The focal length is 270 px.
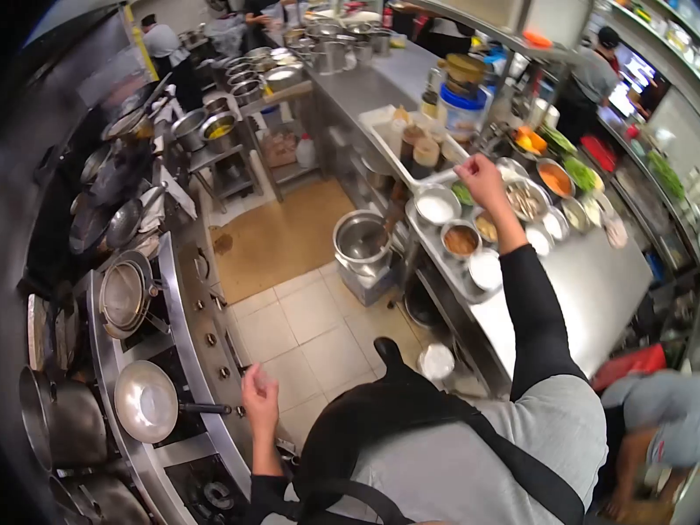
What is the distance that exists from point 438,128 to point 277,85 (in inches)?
39.03

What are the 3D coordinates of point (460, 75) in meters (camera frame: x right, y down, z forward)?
(0.311, -0.557, 0.609)

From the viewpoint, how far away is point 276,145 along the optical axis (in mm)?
1800

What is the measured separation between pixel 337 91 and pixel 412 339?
148.0cm

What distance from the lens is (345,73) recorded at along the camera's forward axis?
129.8 centimetres

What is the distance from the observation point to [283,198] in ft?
6.279

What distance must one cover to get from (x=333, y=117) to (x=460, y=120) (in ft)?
2.783

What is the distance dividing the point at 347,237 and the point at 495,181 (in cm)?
75.6

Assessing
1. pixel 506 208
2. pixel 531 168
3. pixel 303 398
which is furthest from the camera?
pixel 303 398

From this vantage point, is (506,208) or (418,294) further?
(418,294)

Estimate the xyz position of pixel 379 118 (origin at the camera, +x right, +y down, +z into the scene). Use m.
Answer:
(0.088, -0.474, 0.796)

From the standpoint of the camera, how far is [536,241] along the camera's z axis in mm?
605

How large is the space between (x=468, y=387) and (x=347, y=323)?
77.1cm

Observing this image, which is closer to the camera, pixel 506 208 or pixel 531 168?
pixel 506 208

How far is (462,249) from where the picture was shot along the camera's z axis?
0.652m

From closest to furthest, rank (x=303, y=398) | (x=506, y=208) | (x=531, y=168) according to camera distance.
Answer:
(x=506, y=208) < (x=531, y=168) < (x=303, y=398)

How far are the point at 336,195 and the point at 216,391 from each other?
1529 mm

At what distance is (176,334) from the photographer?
2.557ft

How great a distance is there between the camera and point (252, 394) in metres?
0.470

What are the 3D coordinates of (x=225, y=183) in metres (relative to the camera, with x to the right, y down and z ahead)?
(-1.027, -0.644, 1.984)

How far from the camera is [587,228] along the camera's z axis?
0.642 meters

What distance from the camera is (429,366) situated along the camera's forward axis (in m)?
1.167
